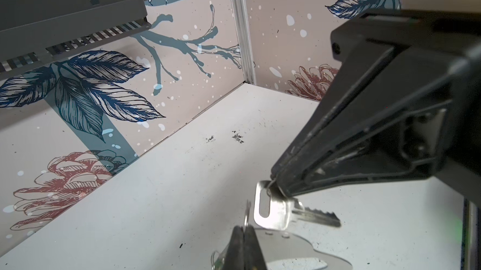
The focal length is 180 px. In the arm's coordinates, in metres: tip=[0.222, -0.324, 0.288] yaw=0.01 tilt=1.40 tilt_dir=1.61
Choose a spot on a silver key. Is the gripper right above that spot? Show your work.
Silver key: at (276, 212)
Spot straight below the gripper: below the picture
Offset right in the picture ≈ 0.020 m
Offset up in the picture ≈ 0.010 m
Picture right, in the arm's axes = (cos(yaw), sin(yaw)) = (cos(0.01), sin(0.01)) = (1.000, 0.010)
Picture up, in the arm's axes = (-sin(yaw), cos(yaw)) = (-0.010, 1.000)
Move = offset right * picture right + offset up * picture up = 0.020 * (1.000, 0.010) + 0.010 * (-0.010, 1.000) = (0.020, 0.010) m
Goal = tip + move = (0.222, -0.324) + (0.020, 0.010) = (0.242, -0.314) m
Length of the move = sqrt(0.020^2 + 0.010^2) = 0.022 m
Lined up (within 0.02 m)? 0.022 >= 0.02, so no
